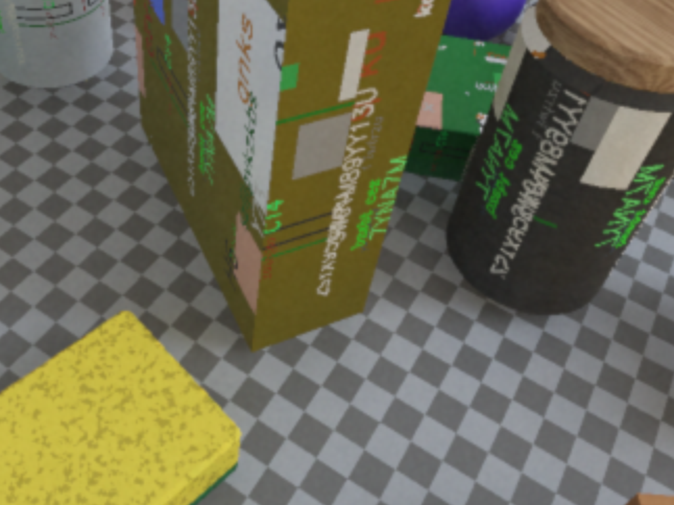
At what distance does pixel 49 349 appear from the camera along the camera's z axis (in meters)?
0.331

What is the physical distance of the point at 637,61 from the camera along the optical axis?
264mm

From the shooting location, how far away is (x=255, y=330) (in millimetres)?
331

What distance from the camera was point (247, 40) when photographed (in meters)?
0.237

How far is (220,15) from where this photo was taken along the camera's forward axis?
25.3cm

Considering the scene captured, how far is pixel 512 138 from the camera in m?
0.315

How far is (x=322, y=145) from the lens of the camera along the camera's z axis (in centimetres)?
25.7

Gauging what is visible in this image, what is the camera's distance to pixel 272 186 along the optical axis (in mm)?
261
